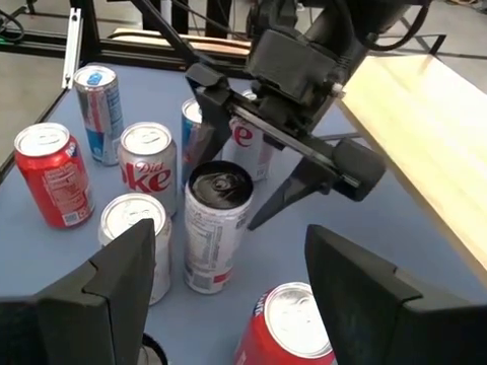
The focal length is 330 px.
**Question:** Regarding the picture, is the blue-and-silver can seen at 94,77 down or up from the silver can seen at 146,147?
**Answer:** up

**Question:** From the camera's view, to reach the silver can seen at 146,147, which way must the red can seen at 48,151 travel horizontally?
**Answer:** right

**Question:** Quick check: is the blue-and-silver can seen at 94,77 narrow enough for fingers that open to 3 centimetres? (yes/no)
**Answer:** No

**Question:** Measured from the blue-and-silver can seen at 94,77, is the red can seen at 48,151 up or down in the camera frame?
**Answer:** down

